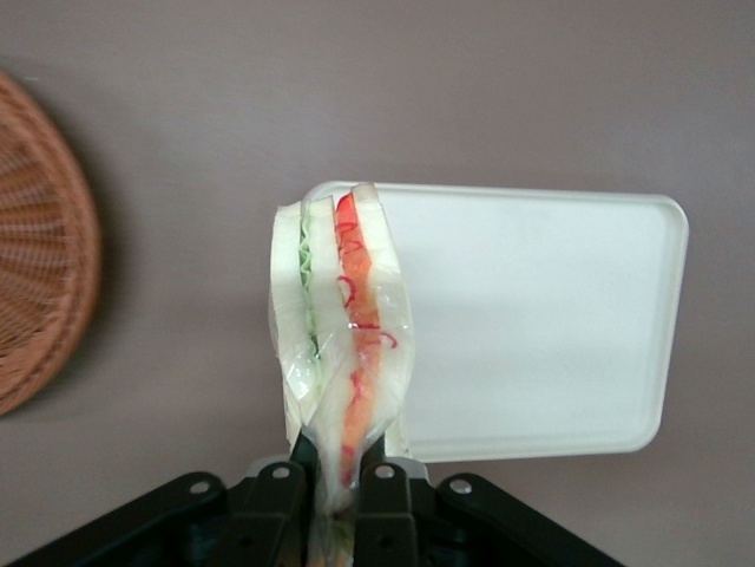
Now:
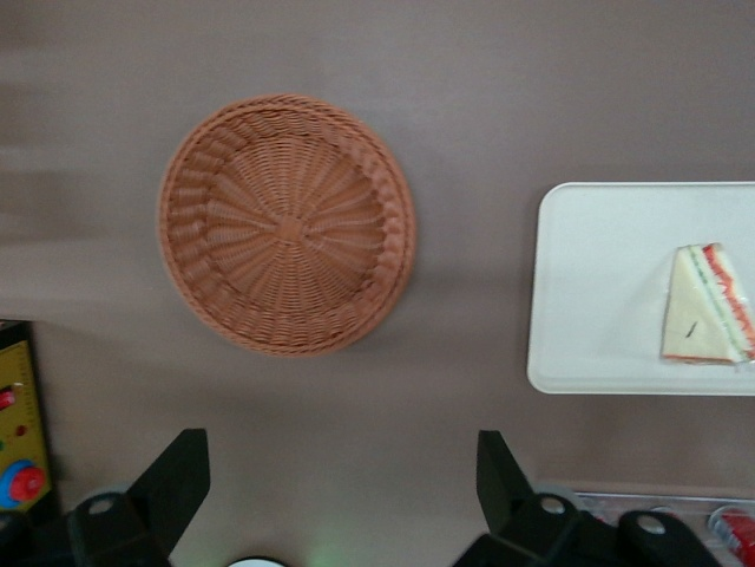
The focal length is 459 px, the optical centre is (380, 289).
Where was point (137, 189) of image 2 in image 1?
out of view
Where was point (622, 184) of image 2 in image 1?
[410, 190]
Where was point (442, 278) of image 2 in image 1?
[175, 311]
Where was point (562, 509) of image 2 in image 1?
on the gripper
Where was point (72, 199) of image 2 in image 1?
out of view
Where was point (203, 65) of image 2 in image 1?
out of view
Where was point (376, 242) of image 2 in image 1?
[61, 258]
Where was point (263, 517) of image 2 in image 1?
out of view
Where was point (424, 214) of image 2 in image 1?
[141, 219]
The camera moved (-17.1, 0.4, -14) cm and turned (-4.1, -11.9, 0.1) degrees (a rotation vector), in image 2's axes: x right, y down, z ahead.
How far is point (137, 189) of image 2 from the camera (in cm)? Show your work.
Match in image 1: out of view, so can't triangulate
Estimated depth ≈ 56.2 cm
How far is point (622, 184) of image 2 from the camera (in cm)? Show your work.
Match in image 1: (410, 190)
Lens distortion: small
Corrected for the turn = (410, 190) rotated by (4.1, 11.9, -0.1) degrees = (510, 150)
Shift in x = 510 - 622 = -112 px
Pixels from centre = 510 - 380 = 130 px
Depth = (focal length × move right - pixels from centre × move ahead) / shift = (459 × (-17.1) - 130 × (-14)) / (-112) = (-7848.9 - (-1820)) / (-112) = -6028.9 / (-112) = 53.8 cm
